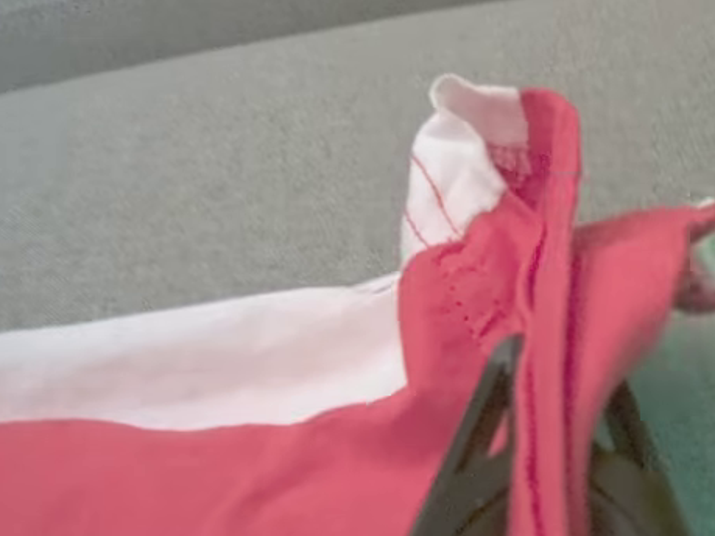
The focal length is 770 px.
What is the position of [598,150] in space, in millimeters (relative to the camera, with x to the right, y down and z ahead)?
(71, -35, 221)

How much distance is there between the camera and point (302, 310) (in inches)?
7.50

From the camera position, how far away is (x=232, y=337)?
194mm

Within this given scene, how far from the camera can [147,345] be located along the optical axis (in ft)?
0.661

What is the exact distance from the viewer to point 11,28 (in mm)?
401

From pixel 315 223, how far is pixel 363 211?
1.4 cm

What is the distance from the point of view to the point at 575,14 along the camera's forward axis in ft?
0.894

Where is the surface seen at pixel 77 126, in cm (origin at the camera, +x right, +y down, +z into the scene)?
(-9.8, -5.0, 30.7)

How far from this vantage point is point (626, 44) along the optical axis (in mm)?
254

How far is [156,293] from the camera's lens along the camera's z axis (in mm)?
232

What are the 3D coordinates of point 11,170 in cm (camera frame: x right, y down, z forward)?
(-11.6, -3.3, 29.8)

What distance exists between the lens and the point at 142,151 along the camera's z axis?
28.4 centimetres

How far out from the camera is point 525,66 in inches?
10.13

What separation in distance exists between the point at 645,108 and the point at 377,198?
0.287ft
